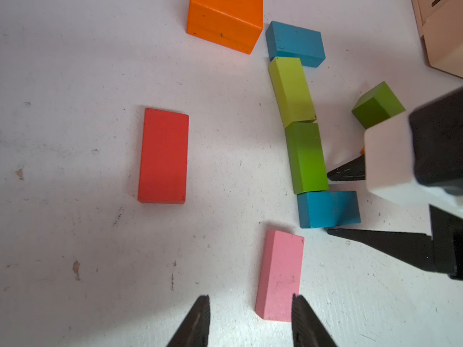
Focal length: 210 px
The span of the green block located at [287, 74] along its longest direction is 2.3 inches.
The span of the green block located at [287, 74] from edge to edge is 1.3 inches.
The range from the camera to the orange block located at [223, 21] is 6.7 inches.
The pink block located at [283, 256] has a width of 1.2 inches.
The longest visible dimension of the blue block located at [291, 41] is 2.4 inches.
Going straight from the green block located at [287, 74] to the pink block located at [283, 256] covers 6.0 inches.
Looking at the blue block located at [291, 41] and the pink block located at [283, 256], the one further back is the blue block.
